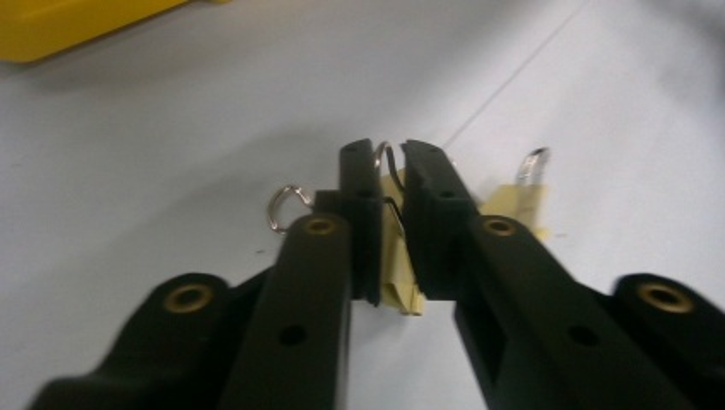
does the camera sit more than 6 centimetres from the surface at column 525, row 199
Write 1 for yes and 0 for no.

1

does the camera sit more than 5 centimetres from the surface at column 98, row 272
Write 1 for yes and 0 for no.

1

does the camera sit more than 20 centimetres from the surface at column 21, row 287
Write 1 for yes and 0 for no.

0

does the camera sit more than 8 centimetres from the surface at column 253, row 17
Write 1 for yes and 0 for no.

1

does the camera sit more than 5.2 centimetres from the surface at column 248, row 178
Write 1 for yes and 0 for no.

1

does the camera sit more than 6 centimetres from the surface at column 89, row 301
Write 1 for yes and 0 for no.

1

